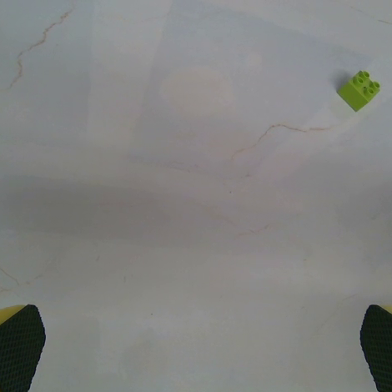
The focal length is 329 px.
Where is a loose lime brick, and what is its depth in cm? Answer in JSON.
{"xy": [359, 89], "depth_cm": 34.9}
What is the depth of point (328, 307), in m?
0.260
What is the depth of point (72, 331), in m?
0.197
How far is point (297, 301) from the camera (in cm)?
25.3
